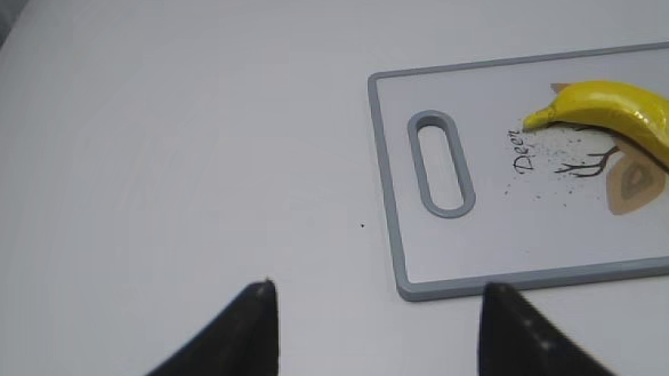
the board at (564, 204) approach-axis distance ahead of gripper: 27.5 cm
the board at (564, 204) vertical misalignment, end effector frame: Down 9.0 cm
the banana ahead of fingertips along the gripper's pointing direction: 31.8 cm
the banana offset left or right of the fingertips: Right 19.0 cm
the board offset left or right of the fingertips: Right 13.9 cm
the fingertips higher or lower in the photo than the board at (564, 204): Lower
